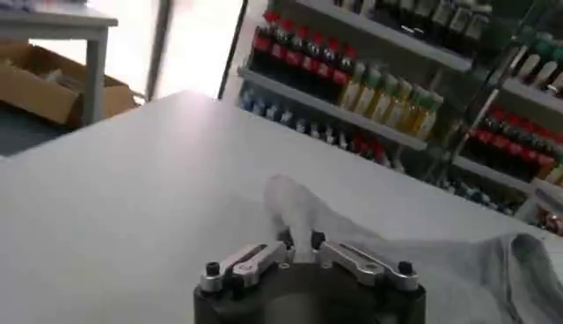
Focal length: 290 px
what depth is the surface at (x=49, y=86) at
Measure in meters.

1.540 meters.

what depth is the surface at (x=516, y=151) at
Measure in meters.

1.263 meters.

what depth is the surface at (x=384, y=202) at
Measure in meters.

0.412 meters.

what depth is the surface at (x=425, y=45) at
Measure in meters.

1.148 meters.

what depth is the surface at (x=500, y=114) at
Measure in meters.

1.282 meters.

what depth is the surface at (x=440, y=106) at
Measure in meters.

1.259 meters.

